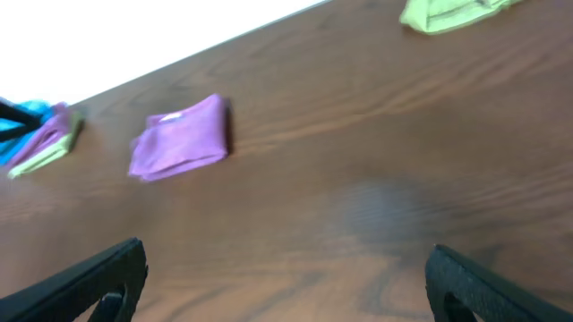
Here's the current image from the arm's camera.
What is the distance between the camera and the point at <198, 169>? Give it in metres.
0.442 m.

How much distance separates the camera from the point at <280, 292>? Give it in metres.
0.293 m.

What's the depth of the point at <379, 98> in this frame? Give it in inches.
15.3 in.

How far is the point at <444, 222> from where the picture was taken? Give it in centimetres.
27.3 cm.

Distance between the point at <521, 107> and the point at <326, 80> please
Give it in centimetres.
24.5 cm.

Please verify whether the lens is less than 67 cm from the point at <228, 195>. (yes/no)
Yes.

